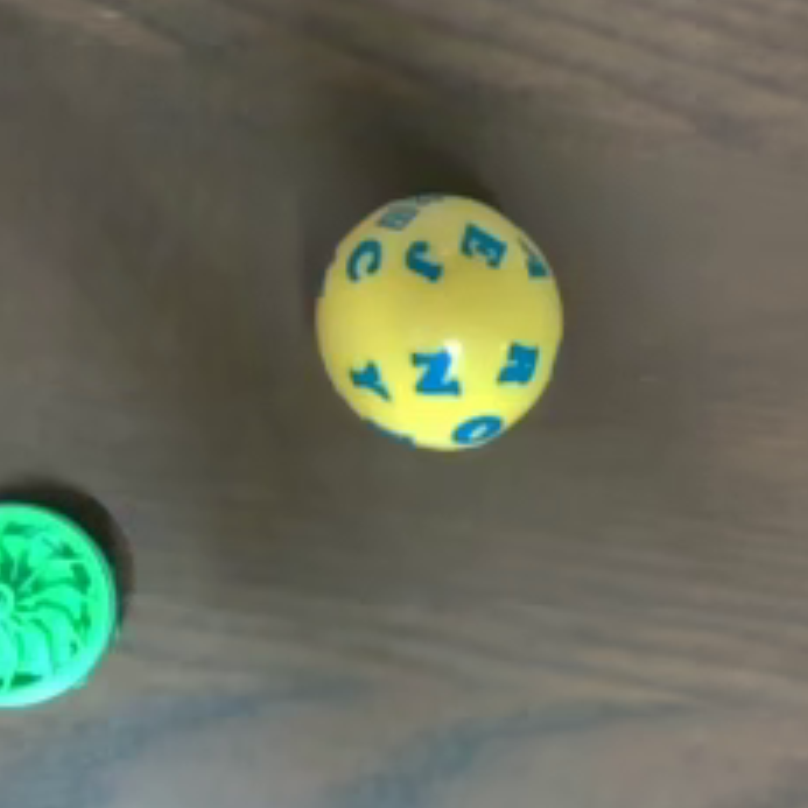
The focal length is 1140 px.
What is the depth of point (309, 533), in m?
0.327
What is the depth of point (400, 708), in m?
0.327
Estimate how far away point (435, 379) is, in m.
0.281
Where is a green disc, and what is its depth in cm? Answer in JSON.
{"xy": [8, 582], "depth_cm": 28.7}
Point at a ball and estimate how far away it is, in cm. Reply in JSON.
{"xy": [438, 295], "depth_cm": 27.5}
